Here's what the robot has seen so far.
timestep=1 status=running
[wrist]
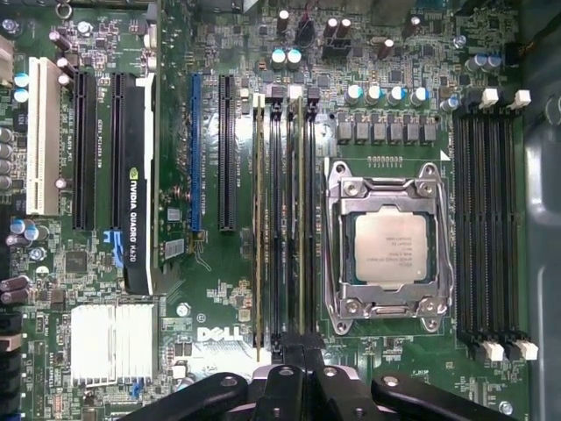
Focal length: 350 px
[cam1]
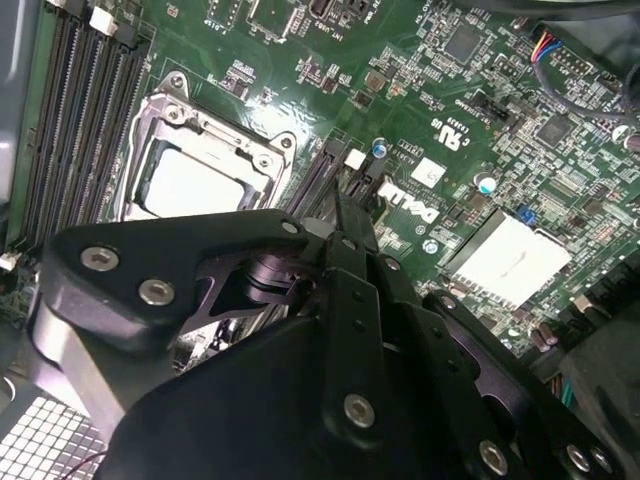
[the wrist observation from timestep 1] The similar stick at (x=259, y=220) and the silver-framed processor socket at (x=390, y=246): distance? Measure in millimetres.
About 78 mm.

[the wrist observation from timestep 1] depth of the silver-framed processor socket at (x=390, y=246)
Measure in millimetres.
About 203 mm.

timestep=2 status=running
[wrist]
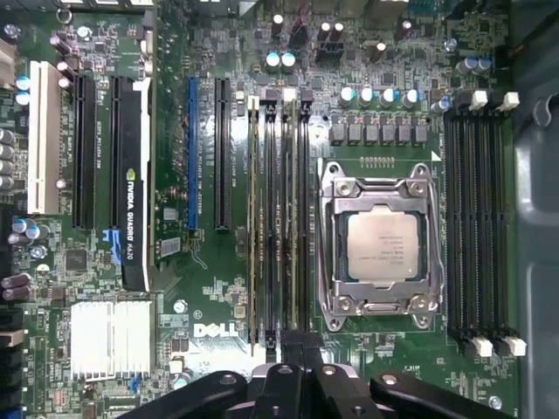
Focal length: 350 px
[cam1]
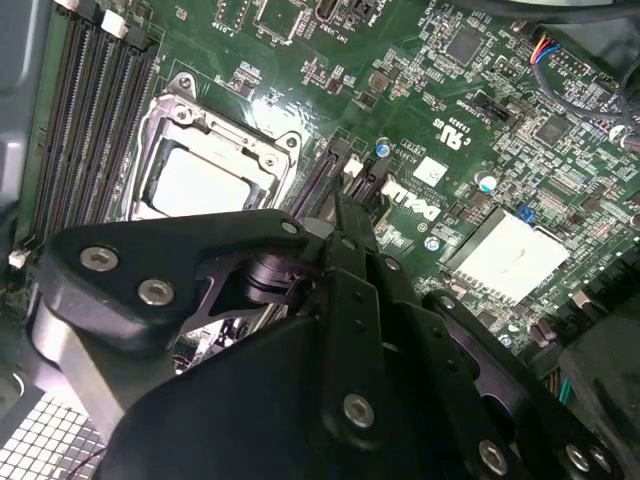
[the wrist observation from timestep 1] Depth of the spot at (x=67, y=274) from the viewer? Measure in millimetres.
About 198 mm.

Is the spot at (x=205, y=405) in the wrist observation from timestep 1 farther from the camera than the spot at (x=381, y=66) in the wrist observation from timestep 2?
No.

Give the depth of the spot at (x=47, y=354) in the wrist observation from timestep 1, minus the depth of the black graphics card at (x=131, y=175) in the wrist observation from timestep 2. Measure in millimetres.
57 mm.

